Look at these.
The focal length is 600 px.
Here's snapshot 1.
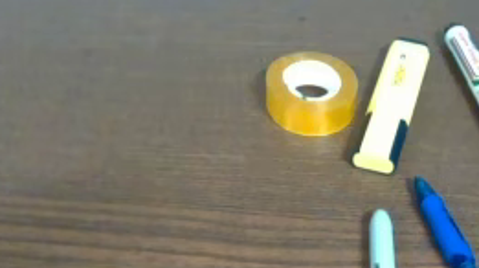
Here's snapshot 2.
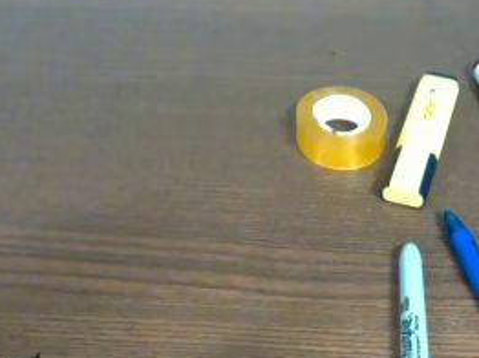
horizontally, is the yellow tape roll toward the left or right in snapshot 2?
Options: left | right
right
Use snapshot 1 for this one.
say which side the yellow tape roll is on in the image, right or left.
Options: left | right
right
